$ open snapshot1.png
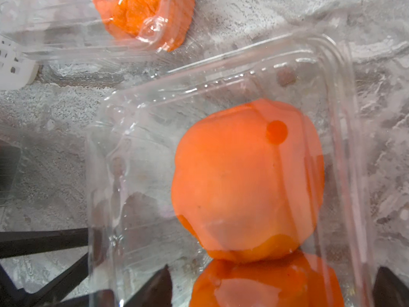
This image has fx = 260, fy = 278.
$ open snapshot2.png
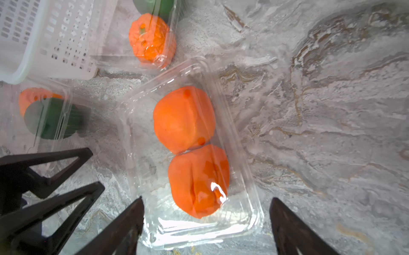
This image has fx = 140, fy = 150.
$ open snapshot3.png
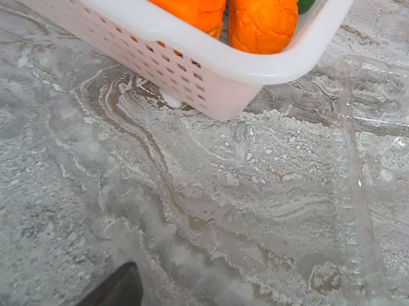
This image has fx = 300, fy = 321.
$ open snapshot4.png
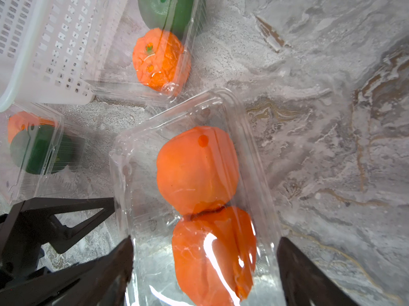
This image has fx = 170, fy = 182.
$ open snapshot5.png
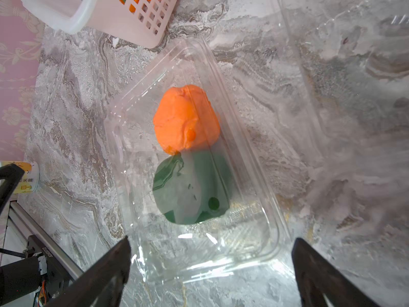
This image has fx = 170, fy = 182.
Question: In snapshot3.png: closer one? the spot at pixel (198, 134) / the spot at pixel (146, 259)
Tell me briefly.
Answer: That's the spot at pixel (146, 259).

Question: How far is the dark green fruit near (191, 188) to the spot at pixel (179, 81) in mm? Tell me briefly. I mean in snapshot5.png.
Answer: Best guess: 148 mm.

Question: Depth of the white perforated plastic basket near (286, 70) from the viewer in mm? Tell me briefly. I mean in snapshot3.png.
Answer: Depth: 131 mm.

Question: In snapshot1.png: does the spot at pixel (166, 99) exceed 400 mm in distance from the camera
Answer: No.

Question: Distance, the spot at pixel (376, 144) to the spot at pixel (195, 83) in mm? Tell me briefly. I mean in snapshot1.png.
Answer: Roughly 133 mm in a straight line.

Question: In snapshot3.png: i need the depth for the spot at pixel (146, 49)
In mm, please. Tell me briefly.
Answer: Its depth is about 188 mm.

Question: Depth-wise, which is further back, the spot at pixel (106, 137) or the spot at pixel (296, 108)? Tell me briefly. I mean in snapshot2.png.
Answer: The spot at pixel (106, 137) is further.

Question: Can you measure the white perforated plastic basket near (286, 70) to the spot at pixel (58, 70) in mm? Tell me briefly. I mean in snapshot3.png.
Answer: Around 179 mm, point to point.

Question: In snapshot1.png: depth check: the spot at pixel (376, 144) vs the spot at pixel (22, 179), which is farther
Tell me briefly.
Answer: The spot at pixel (22, 179) is farther.

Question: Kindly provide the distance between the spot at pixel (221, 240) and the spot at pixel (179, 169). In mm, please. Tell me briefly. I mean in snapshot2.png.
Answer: Best guess: 119 mm.

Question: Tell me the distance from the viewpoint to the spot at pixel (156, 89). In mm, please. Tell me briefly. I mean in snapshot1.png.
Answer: Roughly 220 mm.

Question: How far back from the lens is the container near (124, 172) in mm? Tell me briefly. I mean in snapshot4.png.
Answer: It's 247 mm away.

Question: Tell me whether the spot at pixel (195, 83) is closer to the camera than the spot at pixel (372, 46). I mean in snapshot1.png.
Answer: No.

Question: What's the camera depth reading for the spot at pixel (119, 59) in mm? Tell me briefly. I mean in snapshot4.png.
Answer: About 274 mm from the camera.

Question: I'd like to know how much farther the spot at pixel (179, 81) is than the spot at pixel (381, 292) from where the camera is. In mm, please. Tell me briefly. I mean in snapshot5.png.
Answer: My estimate is 109 mm.

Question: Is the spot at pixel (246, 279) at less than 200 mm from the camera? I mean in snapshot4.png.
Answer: Yes.

